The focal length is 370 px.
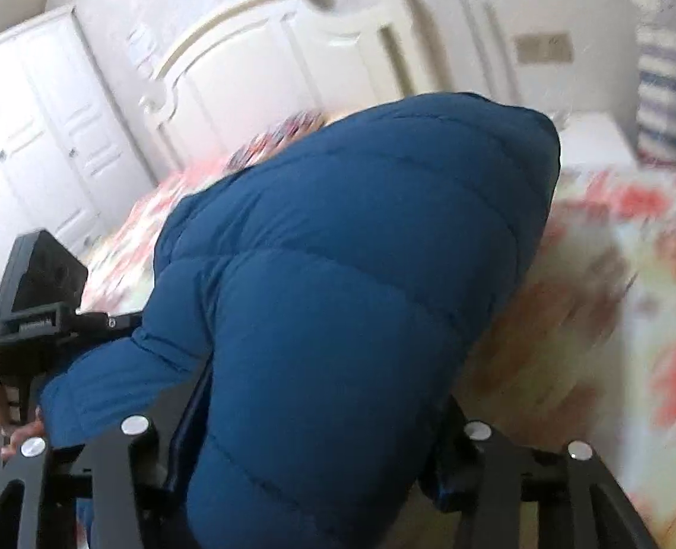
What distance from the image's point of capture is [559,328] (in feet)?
0.689

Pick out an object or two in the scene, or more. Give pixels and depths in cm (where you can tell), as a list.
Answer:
- floral bedspread (667, 351)
- jacket (346, 303)
- white headboard (281, 48): 114.1 cm

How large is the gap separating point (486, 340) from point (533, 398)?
2.26 inches

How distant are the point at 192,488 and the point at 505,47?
1.143m

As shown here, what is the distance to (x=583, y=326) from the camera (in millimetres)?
201

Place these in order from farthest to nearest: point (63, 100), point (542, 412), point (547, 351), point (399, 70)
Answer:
point (63, 100)
point (399, 70)
point (547, 351)
point (542, 412)

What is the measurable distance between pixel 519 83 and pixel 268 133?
0.795 metres

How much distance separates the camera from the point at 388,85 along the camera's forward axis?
41.43 inches

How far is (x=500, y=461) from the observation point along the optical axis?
0.223 feet

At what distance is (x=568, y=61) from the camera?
741 mm

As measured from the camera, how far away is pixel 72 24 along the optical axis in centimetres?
148.5

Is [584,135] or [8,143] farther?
[8,143]

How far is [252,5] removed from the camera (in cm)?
104.3

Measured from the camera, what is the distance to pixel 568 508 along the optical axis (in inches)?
2.05

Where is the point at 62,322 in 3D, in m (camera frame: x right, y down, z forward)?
(-0.156, 0.029, 0.164)

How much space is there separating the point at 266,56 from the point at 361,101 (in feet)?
1.391

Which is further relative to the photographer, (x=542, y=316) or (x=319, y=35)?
(x=319, y=35)

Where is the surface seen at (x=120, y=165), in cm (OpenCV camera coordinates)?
(-144.3, -72.5, 206.0)
